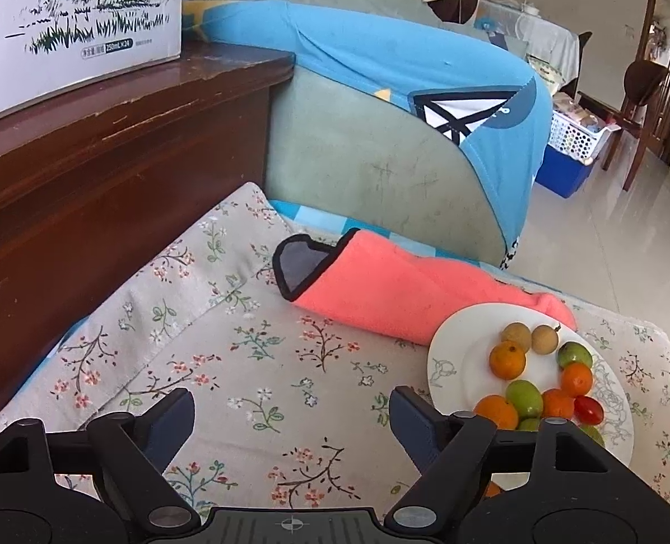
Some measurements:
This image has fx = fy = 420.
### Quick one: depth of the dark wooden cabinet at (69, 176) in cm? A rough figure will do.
The dark wooden cabinet at (69, 176) has a depth from the camera of 22cm.

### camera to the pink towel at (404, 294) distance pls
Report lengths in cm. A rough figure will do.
The distance between the lens and the pink towel at (404, 294) is 36cm.

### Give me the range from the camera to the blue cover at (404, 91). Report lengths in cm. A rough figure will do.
The distance between the lens and the blue cover at (404, 91) is 41cm.

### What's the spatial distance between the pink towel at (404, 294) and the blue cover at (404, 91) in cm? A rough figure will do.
The actual distance between the pink towel at (404, 294) and the blue cover at (404, 91) is close to 22cm.

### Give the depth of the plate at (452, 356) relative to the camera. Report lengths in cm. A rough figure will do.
By my estimate, the plate at (452, 356) is 32cm from the camera.

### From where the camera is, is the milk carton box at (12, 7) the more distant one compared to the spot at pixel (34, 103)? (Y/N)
N

